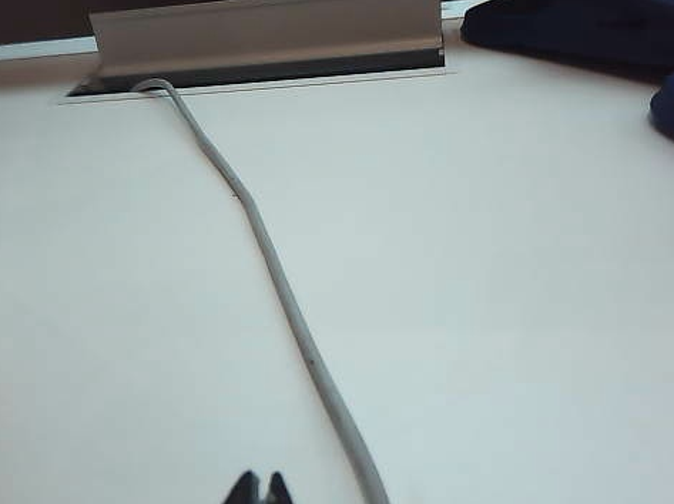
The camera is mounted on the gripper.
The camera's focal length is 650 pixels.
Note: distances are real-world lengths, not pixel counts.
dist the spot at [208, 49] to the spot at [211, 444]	51.5 centimetres
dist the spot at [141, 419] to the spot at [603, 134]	34.3 centimetres
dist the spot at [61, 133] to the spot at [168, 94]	10.4 centimetres
